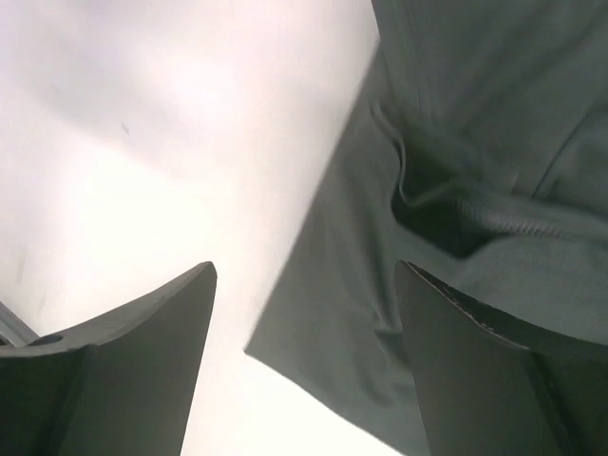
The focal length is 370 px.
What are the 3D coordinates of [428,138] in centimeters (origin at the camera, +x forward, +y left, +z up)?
(22.0, -7.1, 5.3)

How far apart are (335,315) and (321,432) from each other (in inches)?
4.45

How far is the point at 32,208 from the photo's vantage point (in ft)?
1.205

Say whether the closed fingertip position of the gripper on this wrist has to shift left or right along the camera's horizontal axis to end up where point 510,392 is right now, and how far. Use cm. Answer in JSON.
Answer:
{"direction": "right", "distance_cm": 3.7}

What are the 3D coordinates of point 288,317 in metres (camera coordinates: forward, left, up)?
(0.273, 0.016, -0.068)

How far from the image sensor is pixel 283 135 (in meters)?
0.263

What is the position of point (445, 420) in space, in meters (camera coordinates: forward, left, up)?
(0.096, -0.036, -0.051)

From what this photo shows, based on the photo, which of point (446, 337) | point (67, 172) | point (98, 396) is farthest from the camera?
point (67, 172)

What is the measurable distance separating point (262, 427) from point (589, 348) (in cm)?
30.9

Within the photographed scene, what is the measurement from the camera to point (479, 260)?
22.0 centimetres

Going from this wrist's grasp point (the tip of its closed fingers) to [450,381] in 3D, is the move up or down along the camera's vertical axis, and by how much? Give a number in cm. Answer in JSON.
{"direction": "down", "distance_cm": 2.2}

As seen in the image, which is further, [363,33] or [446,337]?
[363,33]

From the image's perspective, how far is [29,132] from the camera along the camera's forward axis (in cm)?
35.0

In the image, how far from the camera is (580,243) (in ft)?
0.671

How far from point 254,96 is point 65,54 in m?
0.192

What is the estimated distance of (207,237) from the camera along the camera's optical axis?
301mm

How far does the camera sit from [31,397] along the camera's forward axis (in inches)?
2.02

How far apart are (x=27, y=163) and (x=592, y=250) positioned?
0.472m

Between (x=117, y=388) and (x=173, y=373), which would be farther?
(x=173, y=373)

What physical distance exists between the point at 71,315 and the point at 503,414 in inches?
16.65

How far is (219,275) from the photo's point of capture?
0.996ft

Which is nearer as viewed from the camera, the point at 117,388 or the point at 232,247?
the point at 117,388

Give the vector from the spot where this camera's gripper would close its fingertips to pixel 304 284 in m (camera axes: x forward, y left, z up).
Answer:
(0.116, 0.003, -0.024)

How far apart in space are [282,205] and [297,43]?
0.366 feet

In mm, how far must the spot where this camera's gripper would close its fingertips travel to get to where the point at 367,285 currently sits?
110

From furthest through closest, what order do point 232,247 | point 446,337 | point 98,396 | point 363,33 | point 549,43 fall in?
point 232,247 → point 363,33 → point 549,43 → point 446,337 → point 98,396

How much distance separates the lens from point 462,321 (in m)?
0.085
